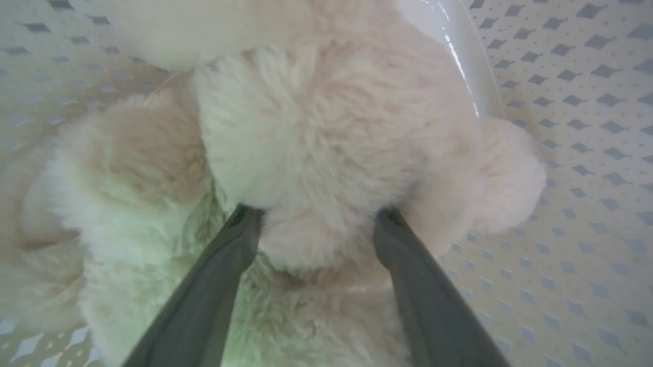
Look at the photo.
**Question:** What's the z-distance of the basket wall at x=586, y=101 from the camera in meters? Digits only.
**Answer:** 0.101

**Question:** Give me the depth of the spot at pixel x=524, y=60. Use meters. Digits only.
**Answer:** 0.122

**Question:** In the actual world, the basket wall at x=586, y=101 is how far from the spot at pixel x=558, y=54 in meters? Digits only.
**Answer:** 0.024

**Question:** Is the spot at pixel x=558, y=59 out past 0.05 metres from the camera?
**Answer:** Yes

**Question:** Work out how far the spot at pixel x=49, y=88 is from the camera's viewpoint. Use meters. Digits only.
**Answer:** 0.106

